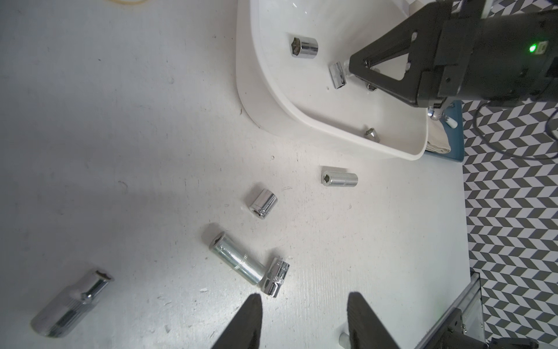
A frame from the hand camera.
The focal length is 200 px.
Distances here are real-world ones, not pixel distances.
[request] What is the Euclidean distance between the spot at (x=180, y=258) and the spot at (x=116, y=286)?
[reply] ~0.037m
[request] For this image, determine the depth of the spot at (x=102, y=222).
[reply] ~0.121m
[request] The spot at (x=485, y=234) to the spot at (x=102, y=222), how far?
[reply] ~0.791m
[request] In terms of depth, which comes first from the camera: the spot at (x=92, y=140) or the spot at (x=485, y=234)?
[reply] the spot at (x=92, y=140)
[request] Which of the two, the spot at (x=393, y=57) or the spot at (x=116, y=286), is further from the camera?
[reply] the spot at (x=393, y=57)
